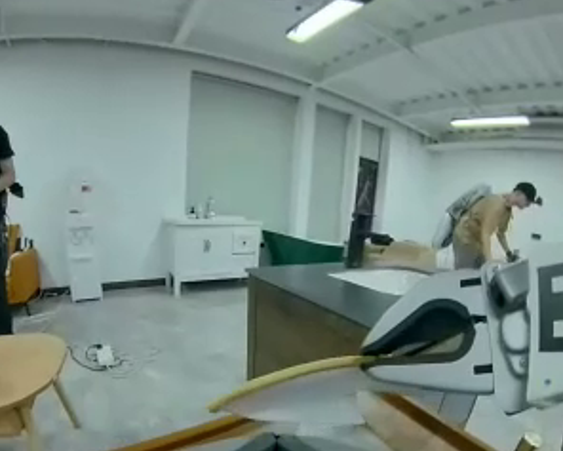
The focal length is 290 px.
Along the camera's viewing axis, pixel x=143, y=219 is 2.9 meters out.
Along the camera's viewing axis, the low table at x=25, y=370 is 0.6 meters out.
Along the camera's viewing axis, the white cabinet at x=212, y=252 is 2.9 meters out.
Along the camera's viewing axis, pixel x=153, y=404 is 1.1 meters out.
